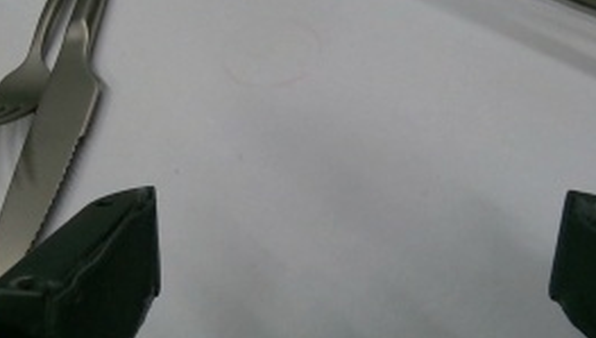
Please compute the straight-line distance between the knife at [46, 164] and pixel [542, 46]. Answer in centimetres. Estimated: 18 cm.
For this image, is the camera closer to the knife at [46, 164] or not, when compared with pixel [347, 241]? No
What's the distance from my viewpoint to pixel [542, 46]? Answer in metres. Approximately 0.18 m.
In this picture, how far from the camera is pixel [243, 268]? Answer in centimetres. 14 cm or so.
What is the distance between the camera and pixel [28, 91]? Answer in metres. Approximately 0.19 m.
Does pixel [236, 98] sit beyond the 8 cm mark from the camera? Yes
